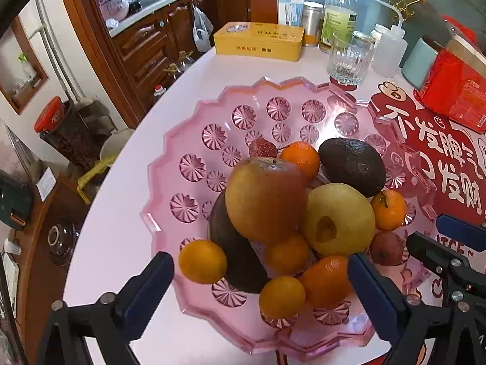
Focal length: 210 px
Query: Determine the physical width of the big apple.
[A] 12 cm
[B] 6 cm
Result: [B] 6 cm
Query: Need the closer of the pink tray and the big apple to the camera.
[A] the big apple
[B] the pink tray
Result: [A] the big apple
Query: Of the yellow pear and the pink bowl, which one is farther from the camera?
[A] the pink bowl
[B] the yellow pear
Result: [A] the pink bowl
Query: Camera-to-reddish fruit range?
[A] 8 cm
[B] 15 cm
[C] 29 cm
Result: [B] 15 cm
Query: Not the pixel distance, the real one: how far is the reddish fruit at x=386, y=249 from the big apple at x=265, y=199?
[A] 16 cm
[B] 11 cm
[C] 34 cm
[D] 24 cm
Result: [B] 11 cm
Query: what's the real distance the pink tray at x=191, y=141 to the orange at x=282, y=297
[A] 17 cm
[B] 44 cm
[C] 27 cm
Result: [A] 17 cm
